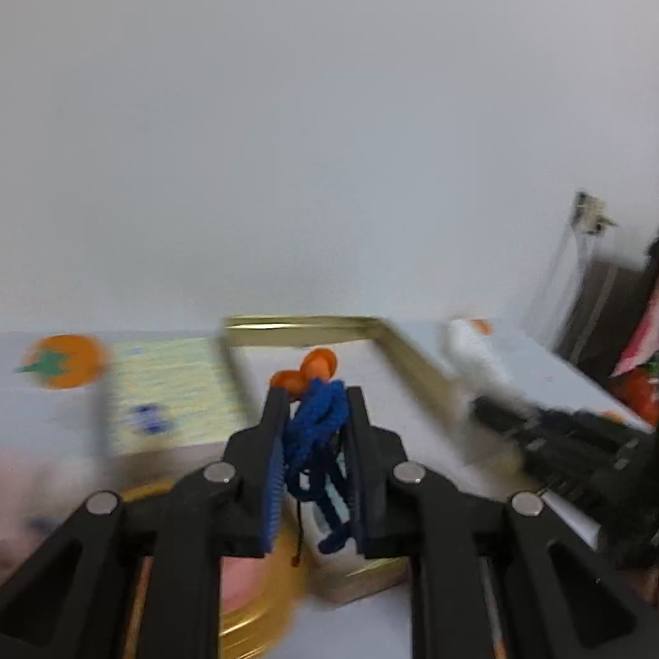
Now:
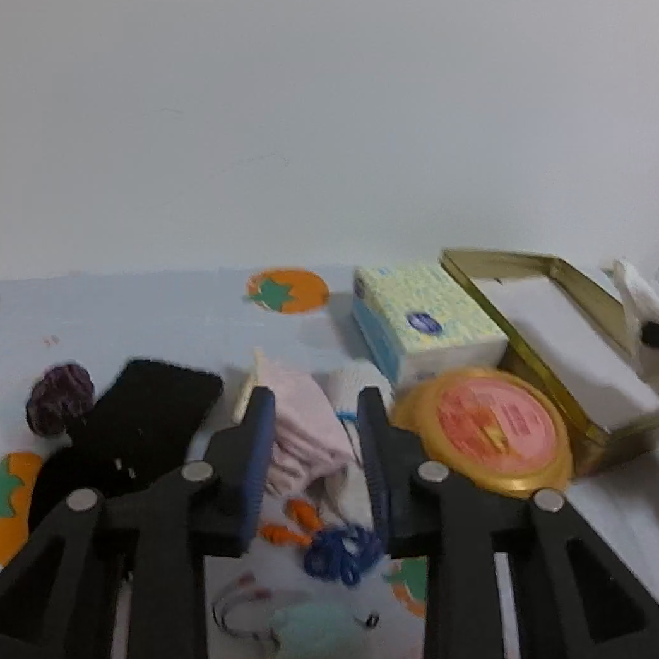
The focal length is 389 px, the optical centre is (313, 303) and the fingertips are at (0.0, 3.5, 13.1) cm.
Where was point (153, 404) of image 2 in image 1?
out of view
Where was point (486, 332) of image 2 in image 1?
[226, 428]
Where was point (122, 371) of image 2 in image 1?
out of view
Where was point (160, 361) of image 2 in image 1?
out of view
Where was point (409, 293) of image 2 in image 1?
[149, 379]
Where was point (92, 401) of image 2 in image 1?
out of view
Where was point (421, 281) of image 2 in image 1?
[174, 361]
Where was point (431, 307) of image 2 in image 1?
[168, 396]
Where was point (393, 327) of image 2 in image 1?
[109, 423]
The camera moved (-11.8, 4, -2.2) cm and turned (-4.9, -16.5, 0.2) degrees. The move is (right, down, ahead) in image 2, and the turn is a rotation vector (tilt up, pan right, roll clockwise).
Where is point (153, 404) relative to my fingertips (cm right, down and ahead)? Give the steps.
Same point in image 1: out of view, so can't triangulate
Estimated depth ≈ 22.9 cm
Right of the camera ≈ -10.3 cm
Down from the camera ≈ 6.5 cm
From the fingertips = (right, down, depth) - fingertips = (-10.3, 6.5, 22.9) - (0.0, 3.5, 13.1) = (-10.3, 3.0, 9.8) cm
Is that point where the fingertips would close? no
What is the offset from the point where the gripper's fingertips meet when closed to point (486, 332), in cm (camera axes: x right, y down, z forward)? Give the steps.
Same point in image 1: (226, 428)
Lens distortion: too large to triangulate
Estimated depth ≈ 26.6 cm
Right of the camera ≈ 12.7 cm
Down from the camera ≈ 2.2 cm
From the fingertips = (right, down, depth) - fingertips = (12.7, 2.2, 26.6) - (0.0, 3.5, 13.1) = (12.7, -1.3, 13.5) cm
Is that point where the fingertips would close? no
